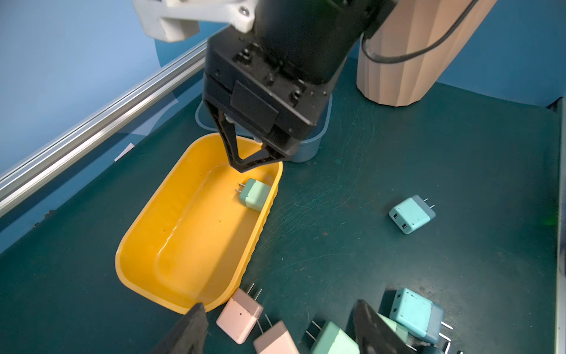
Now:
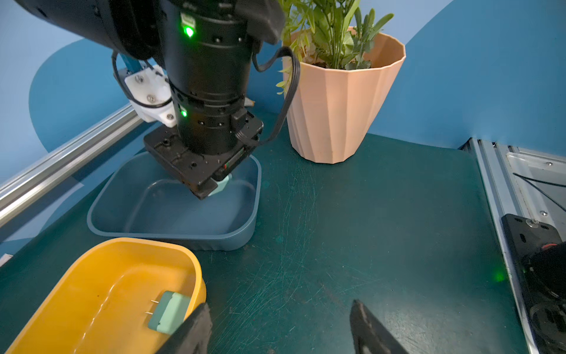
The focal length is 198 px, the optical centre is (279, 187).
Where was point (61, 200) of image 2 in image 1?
[164, 110]
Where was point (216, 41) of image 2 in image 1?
moved
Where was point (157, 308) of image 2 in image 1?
[244, 189]
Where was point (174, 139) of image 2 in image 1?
moved
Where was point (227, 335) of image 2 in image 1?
[292, 218]
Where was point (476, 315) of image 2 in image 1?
[514, 246]
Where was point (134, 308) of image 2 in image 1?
[225, 188]
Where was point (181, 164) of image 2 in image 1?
moved
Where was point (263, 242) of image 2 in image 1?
[323, 161]
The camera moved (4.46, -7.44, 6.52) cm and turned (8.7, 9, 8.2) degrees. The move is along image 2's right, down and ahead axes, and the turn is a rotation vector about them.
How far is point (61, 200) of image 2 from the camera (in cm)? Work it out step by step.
Same point in image 1: (164, 110)
Lens distortion: small
With the camera's turn undone = (164, 110) rotated by (-8.7, -9, -8.2) degrees = (115, 156)
Parallax in x = 115 - 61 = 54 px
Pixels from centre = 115 - 279 = -164 px
Depth = (focal length × move right - pixels from centre × move ahead) / parallax = (198 × 4.46 - (-164) × 6.52) / 54 = (883.08 - (-1069.28)) / 54 = 1952.36 / 54 = 36.2 cm
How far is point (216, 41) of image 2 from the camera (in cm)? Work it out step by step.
Same point in image 1: it moved, so can't triangulate
Estimated depth ≈ 10.3 cm
